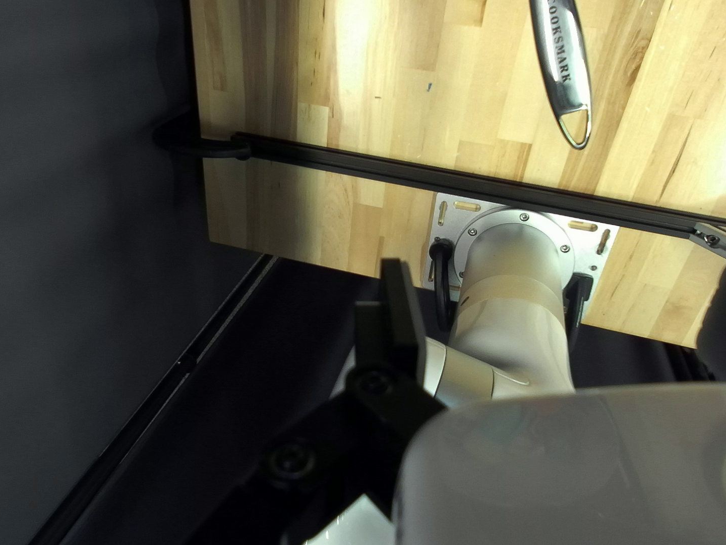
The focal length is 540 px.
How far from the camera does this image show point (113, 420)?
69.7 cm

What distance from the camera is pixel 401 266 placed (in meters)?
0.136

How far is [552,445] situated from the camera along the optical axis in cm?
7.1

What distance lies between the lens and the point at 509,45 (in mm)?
496

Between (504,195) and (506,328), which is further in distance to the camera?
(504,195)

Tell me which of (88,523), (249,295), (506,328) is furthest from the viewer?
(249,295)

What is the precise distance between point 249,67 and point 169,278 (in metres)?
0.341

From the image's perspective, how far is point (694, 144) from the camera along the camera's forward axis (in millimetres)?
499

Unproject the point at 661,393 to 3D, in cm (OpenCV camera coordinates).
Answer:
(4.3, 1.8, 7.9)

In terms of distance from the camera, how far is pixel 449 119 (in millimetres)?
543

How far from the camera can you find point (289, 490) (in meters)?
0.088

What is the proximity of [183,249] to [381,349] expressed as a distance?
732 millimetres

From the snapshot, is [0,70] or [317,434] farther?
[0,70]

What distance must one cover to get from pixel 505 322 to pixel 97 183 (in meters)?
0.452

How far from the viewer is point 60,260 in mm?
544

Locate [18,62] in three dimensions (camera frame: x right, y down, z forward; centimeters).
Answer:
(-29.6, -18.1, 45.1)

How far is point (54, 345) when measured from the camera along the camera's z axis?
0.558 m

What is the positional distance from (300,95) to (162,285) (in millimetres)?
353

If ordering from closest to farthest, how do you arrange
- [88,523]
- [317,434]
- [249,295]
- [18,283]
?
[317,434] < [18,283] < [88,523] < [249,295]

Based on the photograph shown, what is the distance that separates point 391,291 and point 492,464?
0.061 meters

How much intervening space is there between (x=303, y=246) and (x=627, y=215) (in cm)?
35.8

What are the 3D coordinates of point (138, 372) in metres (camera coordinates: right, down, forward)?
(-0.315, 0.140, 0.736)

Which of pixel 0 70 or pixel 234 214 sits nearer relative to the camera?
pixel 0 70
